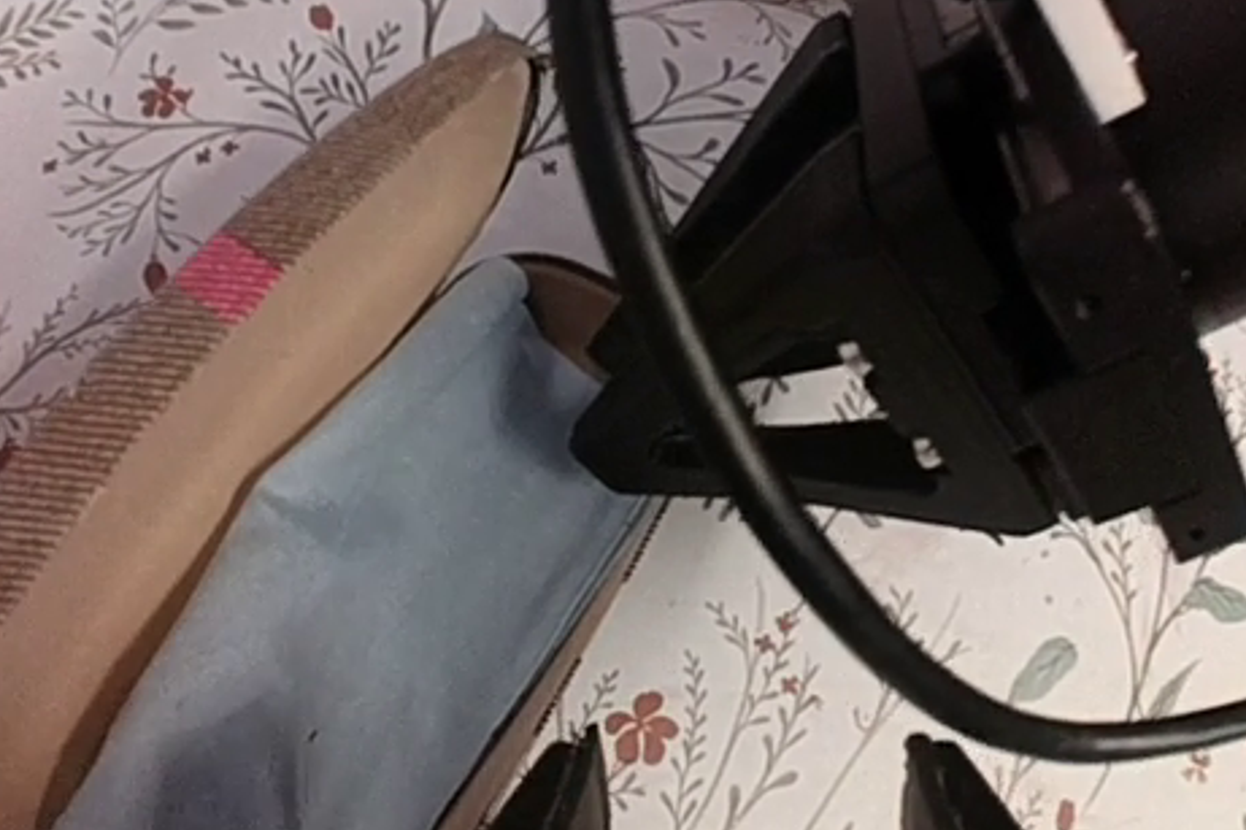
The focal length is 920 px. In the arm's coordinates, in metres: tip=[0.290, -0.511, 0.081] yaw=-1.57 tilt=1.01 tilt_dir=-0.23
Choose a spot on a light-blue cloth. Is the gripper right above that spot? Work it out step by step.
Light-blue cloth: at (401, 571)
Spot straight below the gripper: (618, 786)
Gap right in the image ≈ -0.043 m
Gap up in the image ≈ 0.034 m
Image right, in the arm's axes = (cos(yaw), sin(yaw)) = (cos(-1.57), sin(-1.57)) = (0.001, -1.000)
Image up, in the arm's axes = (-sin(yaw), cos(yaw)) = (1.000, 0.001)
Move = gap right × image right + gap up × image up = -0.043 × (0.001, -1.000) + 0.034 × (1.000, 0.001) = (0.034, 0.043) m
Target = tip + move = (0.290, -0.511) + (0.034, 0.043) = (0.324, -0.468) m
Distance to move = √(0.034² + 0.043²) = 0.055 m
Lined up (within 0.02 m)? 0.055 ≥ 0.02, so no
